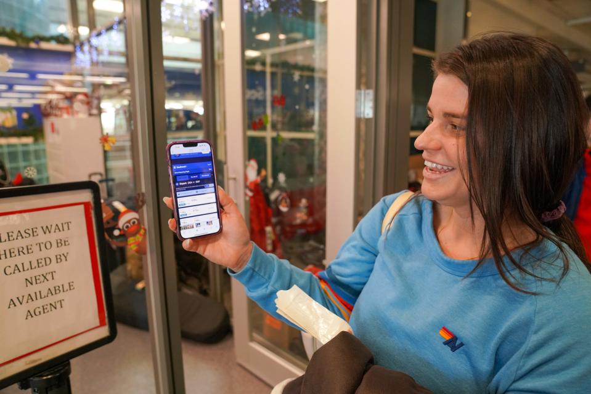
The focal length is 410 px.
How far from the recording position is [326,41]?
235cm

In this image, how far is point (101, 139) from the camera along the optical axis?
1517mm

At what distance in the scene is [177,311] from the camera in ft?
5.32

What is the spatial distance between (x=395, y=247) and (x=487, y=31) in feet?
1.66

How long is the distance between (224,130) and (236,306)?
4.53 ft

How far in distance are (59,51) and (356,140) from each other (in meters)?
1.27

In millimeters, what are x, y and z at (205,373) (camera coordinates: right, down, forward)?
(-523, 1029, 2408)

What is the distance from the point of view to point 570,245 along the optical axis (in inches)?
32.5

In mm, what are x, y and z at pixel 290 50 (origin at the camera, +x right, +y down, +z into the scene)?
(-30, -888, 2516)

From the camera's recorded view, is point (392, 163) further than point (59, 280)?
Yes

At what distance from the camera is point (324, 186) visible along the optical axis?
2.46 m

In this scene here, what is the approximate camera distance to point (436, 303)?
0.80 m

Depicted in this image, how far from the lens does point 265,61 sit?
2.47 meters

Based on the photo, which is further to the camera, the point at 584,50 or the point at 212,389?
the point at 584,50

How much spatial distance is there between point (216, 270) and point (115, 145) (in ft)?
5.31

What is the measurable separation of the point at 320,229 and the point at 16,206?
182 cm

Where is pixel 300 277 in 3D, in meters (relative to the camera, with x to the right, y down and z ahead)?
(0.01, 0.20, 1.04)

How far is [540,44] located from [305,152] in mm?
1816

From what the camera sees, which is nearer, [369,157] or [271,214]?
[369,157]

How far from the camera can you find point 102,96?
158 cm

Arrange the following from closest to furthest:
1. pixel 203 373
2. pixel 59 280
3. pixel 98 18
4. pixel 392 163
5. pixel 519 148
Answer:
1. pixel 519 148
2. pixel 59 280
3. pixel 98 18
4. pixel 392 163
5. pixel 203 373

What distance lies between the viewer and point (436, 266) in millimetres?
840

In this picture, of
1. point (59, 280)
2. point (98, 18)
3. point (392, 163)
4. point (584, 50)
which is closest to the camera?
point (59, 280)
